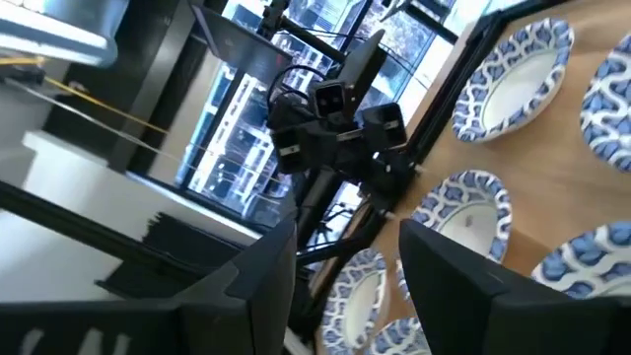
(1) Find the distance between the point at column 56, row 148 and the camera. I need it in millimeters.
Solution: Approximately 3115 millimetres.
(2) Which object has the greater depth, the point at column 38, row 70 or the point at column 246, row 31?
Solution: It's the point at column 38, row 70.
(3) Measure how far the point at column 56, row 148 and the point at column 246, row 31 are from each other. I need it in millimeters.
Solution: ~3274 millimetres
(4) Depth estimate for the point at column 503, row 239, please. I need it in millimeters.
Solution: Its depth is about 308 millimetres.
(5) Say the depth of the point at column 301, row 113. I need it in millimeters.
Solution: Roughly 443 millimetres.
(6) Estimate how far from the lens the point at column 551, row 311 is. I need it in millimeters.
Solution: About 44 millimetres.
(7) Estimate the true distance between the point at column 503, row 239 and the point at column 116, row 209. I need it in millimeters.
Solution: ~3755 millimetres
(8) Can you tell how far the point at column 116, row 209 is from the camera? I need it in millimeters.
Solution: Somewhere near 3272 millimetres.
